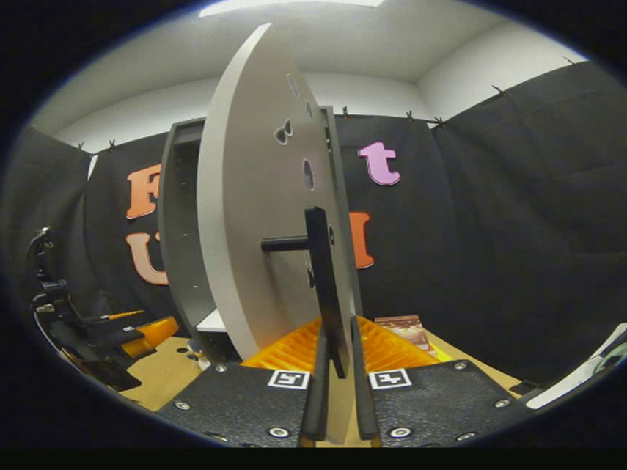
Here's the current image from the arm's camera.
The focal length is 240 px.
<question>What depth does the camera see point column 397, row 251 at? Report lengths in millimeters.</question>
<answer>Its depth is about 1004 millimeters.</answer>
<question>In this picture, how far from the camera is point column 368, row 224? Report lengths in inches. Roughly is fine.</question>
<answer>Roughly 40 inches.</answer>
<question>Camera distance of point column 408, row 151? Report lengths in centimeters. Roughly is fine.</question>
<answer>Close to 105 centimeters.</answer>
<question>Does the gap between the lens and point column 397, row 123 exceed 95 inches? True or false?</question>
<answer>false</answer>
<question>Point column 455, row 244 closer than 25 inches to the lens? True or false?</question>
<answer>false</answer>
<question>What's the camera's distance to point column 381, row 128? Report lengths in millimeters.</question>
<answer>That's 1084 millimeters.</answer>
